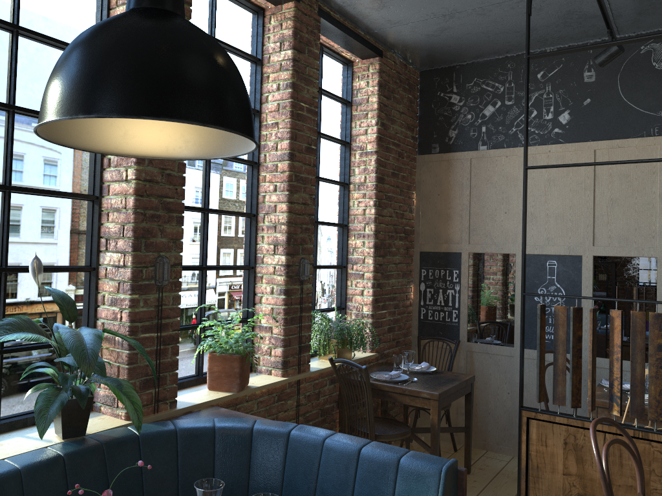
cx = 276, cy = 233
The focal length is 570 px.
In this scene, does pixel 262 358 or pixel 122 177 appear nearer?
pixel 122 177

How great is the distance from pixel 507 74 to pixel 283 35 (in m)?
2.21

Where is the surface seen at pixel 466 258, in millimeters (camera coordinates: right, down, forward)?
(1634, 219, 4911)

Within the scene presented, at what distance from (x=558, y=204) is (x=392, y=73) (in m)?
1.70

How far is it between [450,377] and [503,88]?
2453 mm

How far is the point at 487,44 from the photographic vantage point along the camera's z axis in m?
4.58

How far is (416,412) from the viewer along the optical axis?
15.8ft

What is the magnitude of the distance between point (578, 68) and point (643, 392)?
9.22 ft

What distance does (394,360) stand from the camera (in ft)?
14.1

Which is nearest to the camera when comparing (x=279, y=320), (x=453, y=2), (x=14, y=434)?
(x=14, y=434)

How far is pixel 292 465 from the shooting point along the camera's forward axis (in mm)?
2436

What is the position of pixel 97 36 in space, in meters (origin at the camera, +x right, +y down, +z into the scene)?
(-0.38, -0.42, 1.21)

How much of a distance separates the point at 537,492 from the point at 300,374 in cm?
145

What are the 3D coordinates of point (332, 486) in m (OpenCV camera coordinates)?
(0.23, 1.03, 2.31)

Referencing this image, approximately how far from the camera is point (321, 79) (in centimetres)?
439

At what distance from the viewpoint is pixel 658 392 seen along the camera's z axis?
2626mm

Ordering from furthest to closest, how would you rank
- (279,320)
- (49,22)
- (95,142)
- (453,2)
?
(453,2)
(279,320)
(49,22)
(95,142)

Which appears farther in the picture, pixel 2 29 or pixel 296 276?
pixel 296 276

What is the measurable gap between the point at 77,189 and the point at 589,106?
387 cm

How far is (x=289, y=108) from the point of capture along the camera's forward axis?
3622 mm

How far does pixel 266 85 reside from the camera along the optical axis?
373 centimetres

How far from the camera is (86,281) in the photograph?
8.98 feet

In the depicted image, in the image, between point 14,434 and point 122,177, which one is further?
point 122,177
